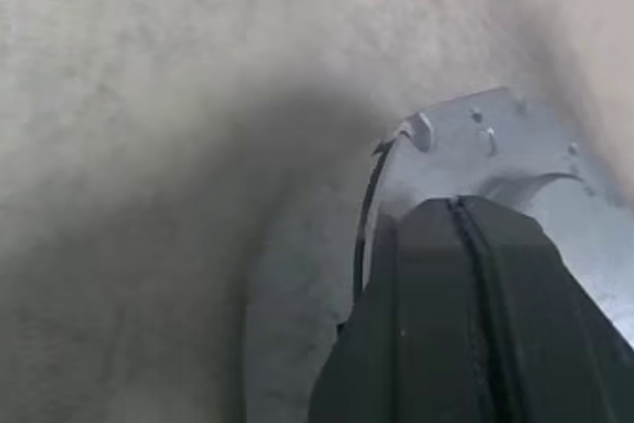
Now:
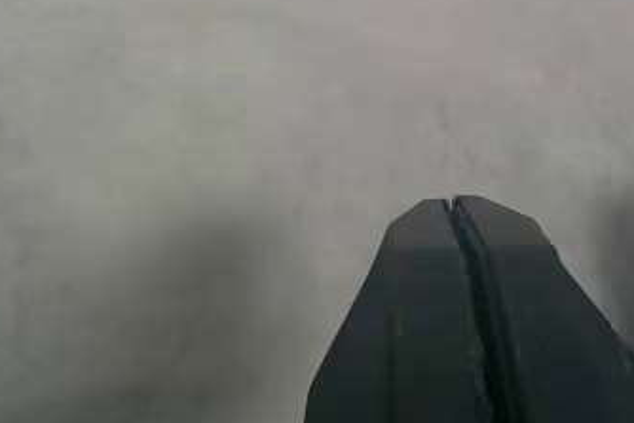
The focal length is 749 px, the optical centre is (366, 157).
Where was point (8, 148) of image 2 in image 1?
out of view
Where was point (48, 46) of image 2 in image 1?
out of view
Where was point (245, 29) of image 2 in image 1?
out of view
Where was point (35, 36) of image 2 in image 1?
out of view
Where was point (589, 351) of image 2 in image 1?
on the gripper
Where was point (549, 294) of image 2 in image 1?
on the gripper
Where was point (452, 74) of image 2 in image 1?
out of view
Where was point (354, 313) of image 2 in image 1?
on the gripper
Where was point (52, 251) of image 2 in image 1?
out of view
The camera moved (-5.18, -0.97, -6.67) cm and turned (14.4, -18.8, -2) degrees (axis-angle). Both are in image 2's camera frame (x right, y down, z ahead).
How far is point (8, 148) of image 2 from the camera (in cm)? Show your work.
In image 1: out of view, so can't triangulate
Depth by eye ≈ 12.7 cm
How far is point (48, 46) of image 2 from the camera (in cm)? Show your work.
In image 1: out of view, so can't triangulate
Depth by eye ≈ 14.1 cm
